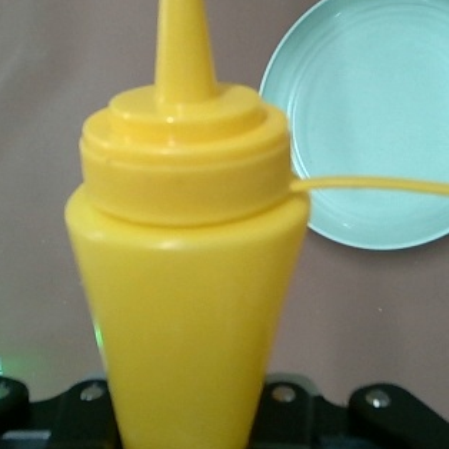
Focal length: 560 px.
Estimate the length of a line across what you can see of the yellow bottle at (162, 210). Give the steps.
Real size ≈ 4.0 cm
Edge pixels: (75, 192), (303, 240)
Size in pixels = √((303 - 75)² + (240 - 192)²) = 233 px
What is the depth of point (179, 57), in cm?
9.2
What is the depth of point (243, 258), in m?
0.087
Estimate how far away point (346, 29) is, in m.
0.434
